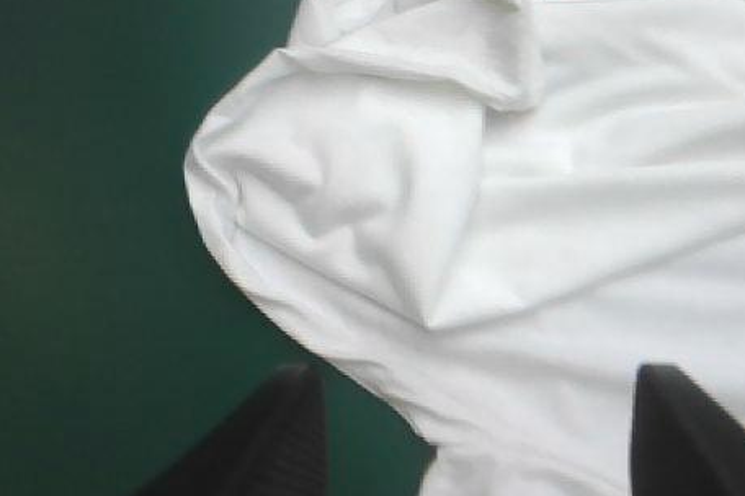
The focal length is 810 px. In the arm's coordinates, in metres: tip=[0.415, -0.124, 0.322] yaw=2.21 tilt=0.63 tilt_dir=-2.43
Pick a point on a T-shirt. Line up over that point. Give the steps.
T-shirt: pixel (646, 185)
Where the gripper would land: (510, 427)
Offset right in the image ≈ 0.066 m
Offset up in the image ≈ 0.108 m
Image right, in the arm's axes = (cos(yaw), sin(yaw)) = (cos(2.21), sin(2.21)) = (-0.597, 0.803)
Image up, in the arm's axes = (-sin(yaw), cos(yaw)) = (-0.803, -0.597)
Move = offset right · image right + offset up · image up = 0.066 · (-0.597, 0.803) + 0.108 · (-0.803, -0.597) = (-0.126, -0.011) m
Goal = tip + move = (0.415, -0.124) + (-0.126, -0.011) = (0.289, -0.135) m
Distance to move = √((-0.126)² + (-0.011)²) = 0.126 m
Lined up to begin with (within 0.02 m)? 0.126 ≥ 0.02, so no
